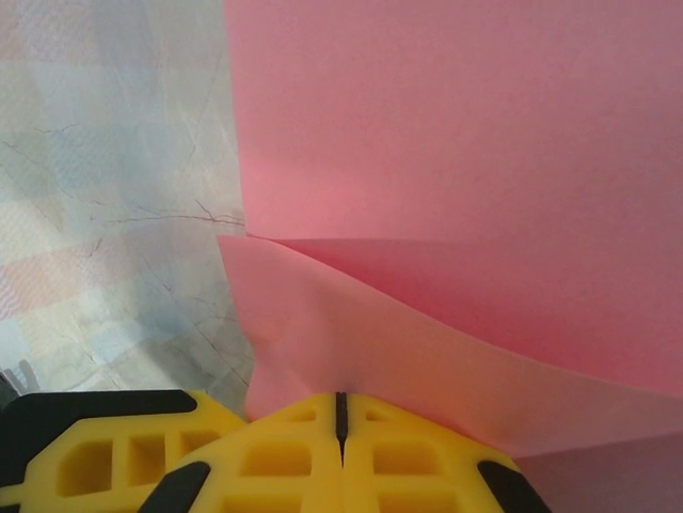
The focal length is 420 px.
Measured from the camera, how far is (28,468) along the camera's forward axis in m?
0.082

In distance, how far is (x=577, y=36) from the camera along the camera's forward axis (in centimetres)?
4.8

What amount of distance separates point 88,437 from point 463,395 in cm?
7.9

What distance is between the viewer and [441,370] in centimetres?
7.3

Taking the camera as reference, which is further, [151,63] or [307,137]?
[151,63]

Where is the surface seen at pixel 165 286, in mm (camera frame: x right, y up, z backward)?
(-54, -9, -132)

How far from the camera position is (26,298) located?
25.3cm

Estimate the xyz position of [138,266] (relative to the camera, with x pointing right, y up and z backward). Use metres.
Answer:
(-0.066, -0.003, -0.139)

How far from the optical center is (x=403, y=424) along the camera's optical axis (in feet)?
0.243

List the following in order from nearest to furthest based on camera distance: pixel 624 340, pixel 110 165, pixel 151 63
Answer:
1. pixel 624 340
2. pixel 151 63
3. pixel 110 165

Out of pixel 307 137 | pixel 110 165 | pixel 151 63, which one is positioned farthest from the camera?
pixel 110 165

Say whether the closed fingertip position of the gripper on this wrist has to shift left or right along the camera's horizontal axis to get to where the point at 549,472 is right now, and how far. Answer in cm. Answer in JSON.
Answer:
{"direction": "right", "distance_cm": 3.2}

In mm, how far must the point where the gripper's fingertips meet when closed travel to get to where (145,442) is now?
45

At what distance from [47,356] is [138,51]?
23.8 cm

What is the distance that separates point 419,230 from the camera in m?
0.068

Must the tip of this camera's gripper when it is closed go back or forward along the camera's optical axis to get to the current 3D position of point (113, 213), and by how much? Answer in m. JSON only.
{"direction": "forward", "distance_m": 0.046}

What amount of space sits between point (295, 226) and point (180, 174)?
40mm

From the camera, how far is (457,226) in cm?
6.4

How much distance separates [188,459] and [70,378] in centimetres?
22.7

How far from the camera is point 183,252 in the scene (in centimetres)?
11.8

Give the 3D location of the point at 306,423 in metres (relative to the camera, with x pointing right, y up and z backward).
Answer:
(-0.005, -0.030, -0.075)

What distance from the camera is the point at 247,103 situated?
84 mm

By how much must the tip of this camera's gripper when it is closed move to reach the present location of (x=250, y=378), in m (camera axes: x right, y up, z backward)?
(-0.025, 0.001, -0.024)

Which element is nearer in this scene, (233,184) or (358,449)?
(358,449)

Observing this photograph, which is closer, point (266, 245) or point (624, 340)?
point (624, 340)

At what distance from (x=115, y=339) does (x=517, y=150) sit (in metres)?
0.175
